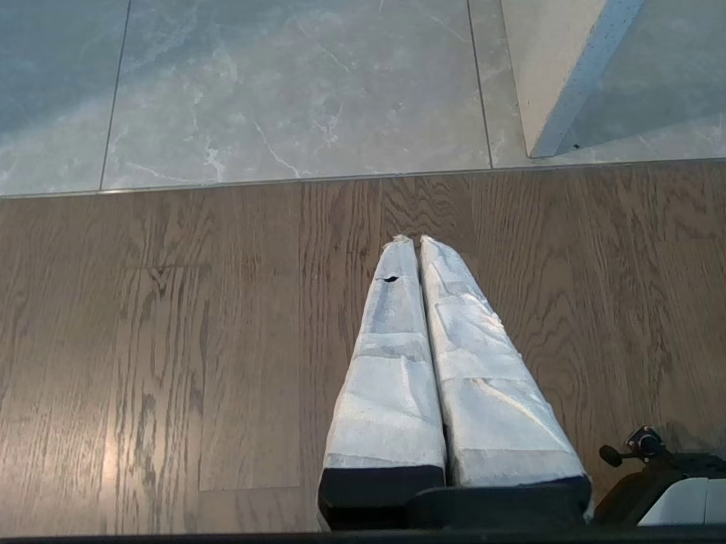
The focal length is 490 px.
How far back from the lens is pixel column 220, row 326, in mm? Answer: Depth: 698 millimetres.
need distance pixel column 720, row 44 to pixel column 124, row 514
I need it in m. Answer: Around 1.174 metres.
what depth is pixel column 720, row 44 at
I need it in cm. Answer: Roughly 83.4 centimetres.
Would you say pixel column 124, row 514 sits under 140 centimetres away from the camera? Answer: yes
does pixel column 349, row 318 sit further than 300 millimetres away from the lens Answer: yes
